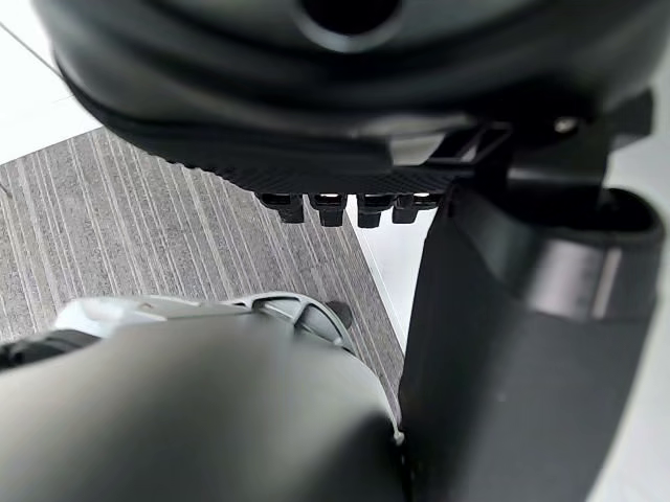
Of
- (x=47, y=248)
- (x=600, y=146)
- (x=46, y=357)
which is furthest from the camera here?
(x=47, y=248)

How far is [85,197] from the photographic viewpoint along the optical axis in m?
0.598

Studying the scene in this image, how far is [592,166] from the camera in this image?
0.042 metres

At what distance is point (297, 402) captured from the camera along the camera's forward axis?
2.86 inches

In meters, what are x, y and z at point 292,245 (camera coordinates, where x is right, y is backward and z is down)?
(-0.115, -0.603, -0.045)

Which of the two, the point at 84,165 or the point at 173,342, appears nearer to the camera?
the point at 173,342

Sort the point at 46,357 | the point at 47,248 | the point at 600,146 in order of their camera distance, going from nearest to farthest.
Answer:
1. the point at 600,146
2. the point at 46,357
3. the point at 47,248

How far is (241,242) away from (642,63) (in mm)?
612

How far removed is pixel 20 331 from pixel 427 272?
777mm

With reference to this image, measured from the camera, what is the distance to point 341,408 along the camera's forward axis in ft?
0.251

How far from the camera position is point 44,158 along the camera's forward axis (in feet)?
2.003

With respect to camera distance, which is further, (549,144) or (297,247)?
(297,247)

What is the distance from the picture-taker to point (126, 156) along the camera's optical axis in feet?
2.033

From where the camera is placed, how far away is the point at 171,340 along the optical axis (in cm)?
8.4

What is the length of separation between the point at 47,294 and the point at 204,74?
29.17 inches

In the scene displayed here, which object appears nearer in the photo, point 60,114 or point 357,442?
point 357,442

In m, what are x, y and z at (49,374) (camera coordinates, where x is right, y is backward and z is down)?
(-0.064, -0.064, 0.022)

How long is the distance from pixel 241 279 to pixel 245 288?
0.018 meters

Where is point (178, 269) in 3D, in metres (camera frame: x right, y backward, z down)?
(-0.323, -0.580, 0.002)

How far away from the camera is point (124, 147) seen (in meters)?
0.623

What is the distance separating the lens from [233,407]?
2.52 inches

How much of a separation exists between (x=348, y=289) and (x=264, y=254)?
174 millimetres

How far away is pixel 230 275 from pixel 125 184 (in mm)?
282
